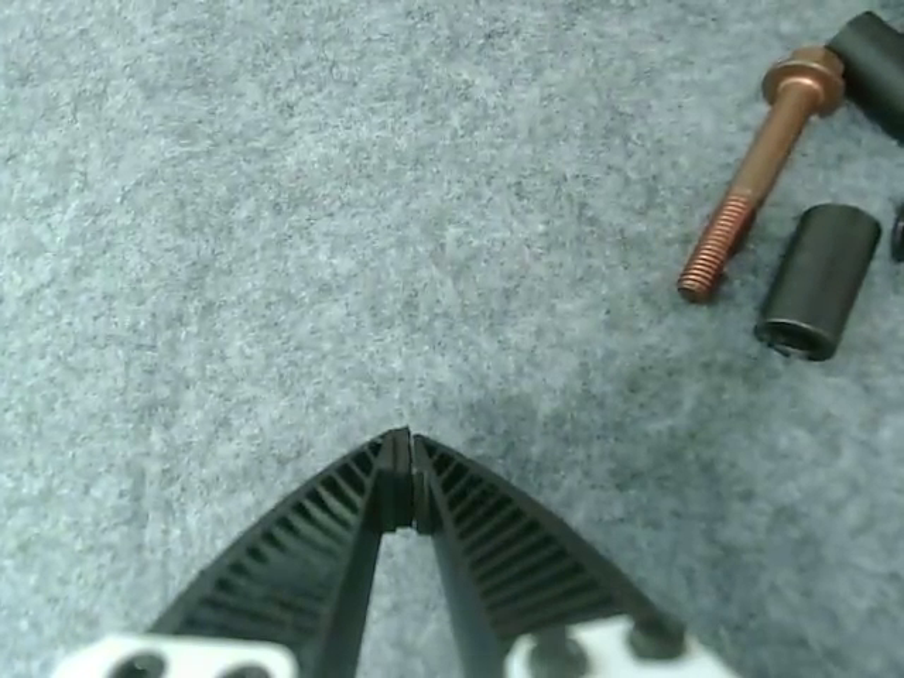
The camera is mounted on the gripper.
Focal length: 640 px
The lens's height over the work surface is 159 mm.
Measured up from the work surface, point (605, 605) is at 67 mm.
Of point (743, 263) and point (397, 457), point (743, 263) is lower.
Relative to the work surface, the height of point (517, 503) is 51 mm.
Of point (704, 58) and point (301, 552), point (301, 552) is higher.
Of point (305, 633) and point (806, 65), point (806, 65) is lower.
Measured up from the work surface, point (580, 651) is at 77 mm.
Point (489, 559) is 60 mm above the work surface.
